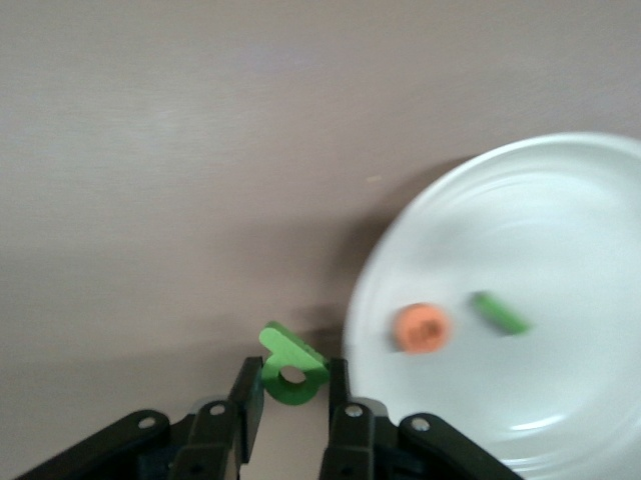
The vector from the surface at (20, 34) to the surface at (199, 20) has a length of 8.1 centimeters.
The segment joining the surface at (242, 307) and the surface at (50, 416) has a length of 11.7 centimeters.
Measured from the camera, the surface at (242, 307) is 19.9 centimeters away.
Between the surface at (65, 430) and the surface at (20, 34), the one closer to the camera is the surface at (20, 34).
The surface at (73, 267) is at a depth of 19.2 centimeters.
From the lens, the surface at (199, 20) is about 17.9 centimeters away.
